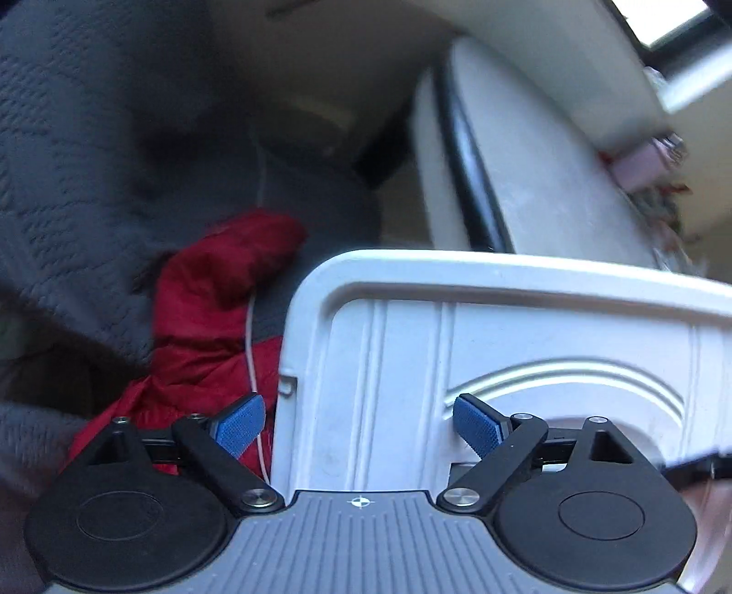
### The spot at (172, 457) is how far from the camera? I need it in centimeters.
about 8.1 cm

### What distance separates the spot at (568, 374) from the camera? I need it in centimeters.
about 12.9 cm

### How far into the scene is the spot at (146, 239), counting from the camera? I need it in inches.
about 12.2 in

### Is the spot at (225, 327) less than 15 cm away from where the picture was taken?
no

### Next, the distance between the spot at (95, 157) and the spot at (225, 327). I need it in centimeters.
about 22.8 cm

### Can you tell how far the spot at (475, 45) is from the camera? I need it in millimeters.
about 363 mm

